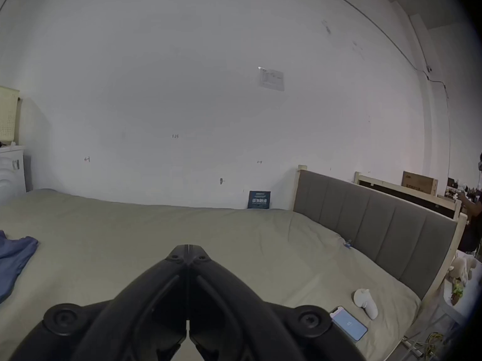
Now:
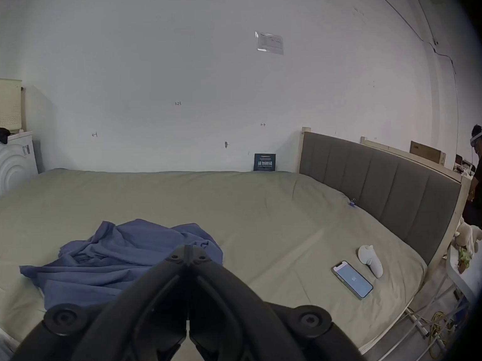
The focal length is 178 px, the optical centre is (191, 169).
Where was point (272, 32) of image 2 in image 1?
[273, 67]
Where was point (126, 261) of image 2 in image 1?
hidden
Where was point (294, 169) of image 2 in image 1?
[288, 207]
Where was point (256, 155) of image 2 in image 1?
[251, 193]
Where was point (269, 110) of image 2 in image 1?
[266, 147]
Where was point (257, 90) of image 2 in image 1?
[255, 127]
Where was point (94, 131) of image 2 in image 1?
[87, 155]
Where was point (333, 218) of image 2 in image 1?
[329, 261]
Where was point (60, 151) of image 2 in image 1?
[51, 171]
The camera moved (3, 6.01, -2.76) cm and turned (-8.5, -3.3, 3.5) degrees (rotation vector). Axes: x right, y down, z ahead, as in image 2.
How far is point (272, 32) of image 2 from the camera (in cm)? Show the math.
In image 1: (273, 67)
Lens distortion: too large to triangulate
Depth ≈ 97.1 cm
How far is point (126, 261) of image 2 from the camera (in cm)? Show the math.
In image 1: hidden, so can't triangulate
Depth ≈ 40.6 cm
